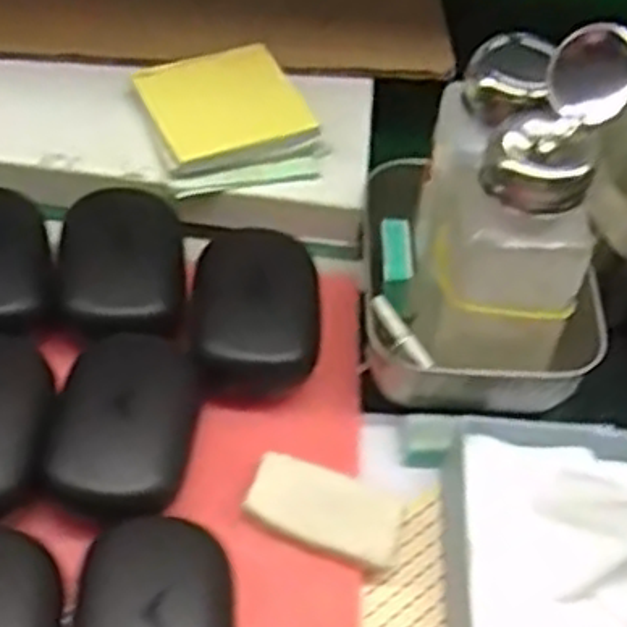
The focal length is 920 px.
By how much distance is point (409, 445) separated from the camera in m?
0.41

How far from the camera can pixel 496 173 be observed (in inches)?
14.37

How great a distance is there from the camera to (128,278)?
40.8 cm

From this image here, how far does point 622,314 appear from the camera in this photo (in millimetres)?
462

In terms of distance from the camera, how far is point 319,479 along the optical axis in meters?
0.39

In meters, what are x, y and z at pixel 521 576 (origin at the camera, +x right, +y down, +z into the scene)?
(0.081, 0.103, 0.354)

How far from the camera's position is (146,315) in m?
0.41

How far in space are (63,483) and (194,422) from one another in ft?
0.21

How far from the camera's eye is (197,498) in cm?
36.7

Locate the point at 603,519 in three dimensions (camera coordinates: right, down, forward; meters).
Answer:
(0.111, 0.080, 0.354)

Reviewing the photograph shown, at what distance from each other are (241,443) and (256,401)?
2.3 cm

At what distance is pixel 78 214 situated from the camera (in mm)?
442

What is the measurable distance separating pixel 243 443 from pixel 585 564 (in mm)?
147

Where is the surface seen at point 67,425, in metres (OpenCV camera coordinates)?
(-0.101, 0.046, 0.368)

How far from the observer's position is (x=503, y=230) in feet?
1.20
